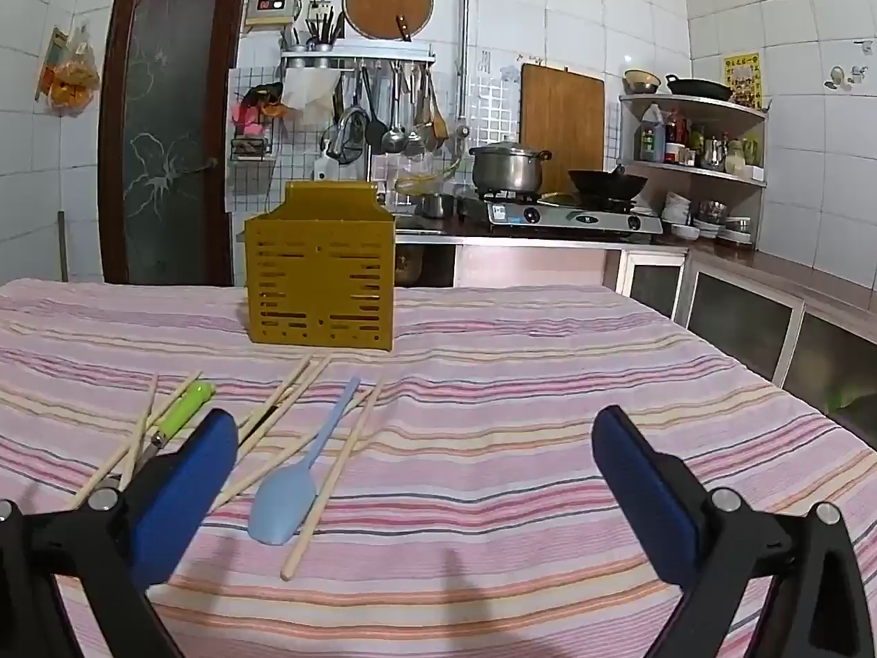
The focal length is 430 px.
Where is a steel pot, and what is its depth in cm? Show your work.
Location: (508, 168)
Edge pixels: (473, 167), (541, 168)
Size in pixels = sqrt((541 - 473)**2 + (168 - 167)**2) = 68 px
True size ~ 23.1 cm
Depth = focal length * true size / size in pixels = 430 * 23.1 / 68 = 146.1 cm
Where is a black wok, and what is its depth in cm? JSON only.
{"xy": [606, 182], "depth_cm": 142.6}
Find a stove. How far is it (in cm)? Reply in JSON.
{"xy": [570, 220], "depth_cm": 132.9}
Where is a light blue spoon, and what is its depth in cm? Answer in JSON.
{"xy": [288, 492], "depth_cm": 21.6}
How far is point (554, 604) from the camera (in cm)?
14.7
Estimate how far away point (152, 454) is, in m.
0.23
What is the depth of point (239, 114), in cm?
149.7
